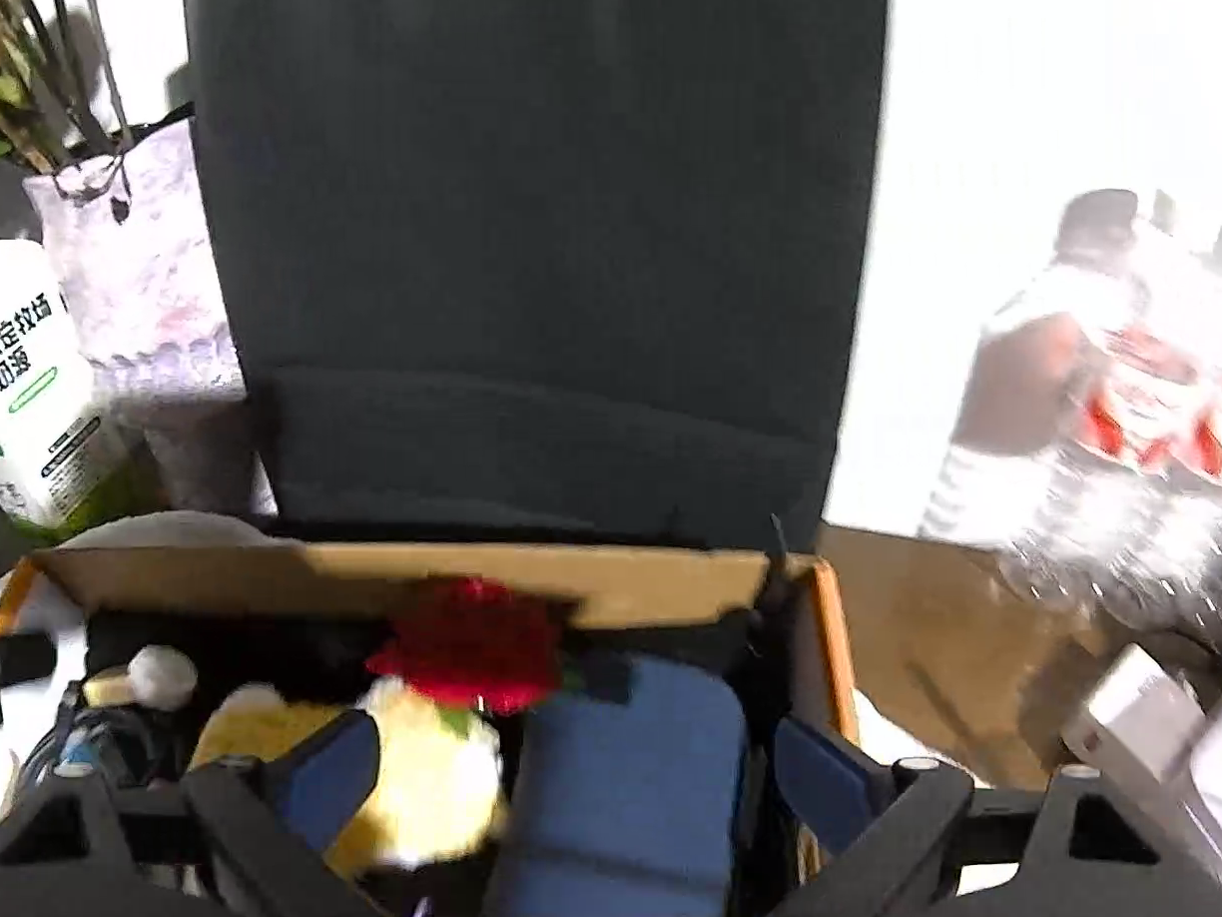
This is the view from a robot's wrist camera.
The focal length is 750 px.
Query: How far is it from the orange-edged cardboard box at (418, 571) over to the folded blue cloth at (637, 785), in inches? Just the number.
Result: 4.1
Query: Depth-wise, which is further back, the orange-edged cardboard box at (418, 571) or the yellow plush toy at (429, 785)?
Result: orange-edged cardboard box
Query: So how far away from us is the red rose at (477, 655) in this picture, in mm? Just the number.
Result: 219
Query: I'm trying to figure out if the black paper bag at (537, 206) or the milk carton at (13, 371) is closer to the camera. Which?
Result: black paper bag
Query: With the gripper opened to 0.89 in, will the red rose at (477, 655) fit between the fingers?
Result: no
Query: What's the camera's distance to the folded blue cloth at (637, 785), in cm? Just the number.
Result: 20.5
